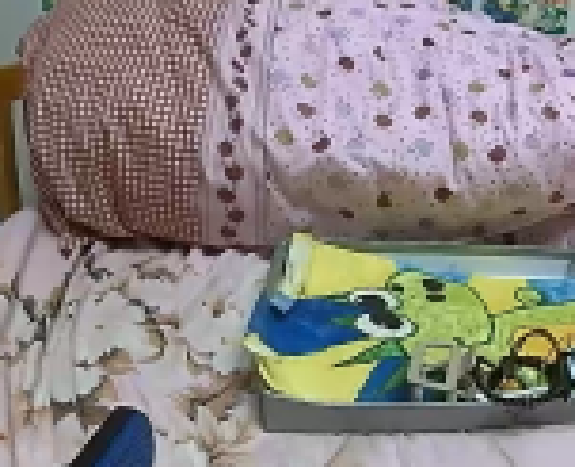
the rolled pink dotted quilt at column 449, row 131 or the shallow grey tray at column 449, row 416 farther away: the rolled pink dotted quilt
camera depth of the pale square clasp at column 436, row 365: 36.5 cm
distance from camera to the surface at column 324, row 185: 53.1 cm
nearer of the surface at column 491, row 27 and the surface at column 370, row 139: the surface at column 370, row 139
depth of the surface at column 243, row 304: 49.2 cm
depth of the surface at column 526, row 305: 48.9 cm
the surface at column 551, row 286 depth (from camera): 52.3 cm
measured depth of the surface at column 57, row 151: 54.6 cm
